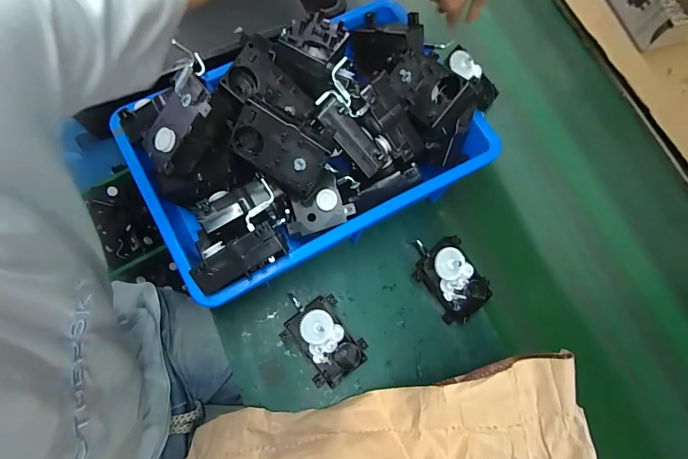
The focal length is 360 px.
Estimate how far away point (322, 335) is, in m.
0.422
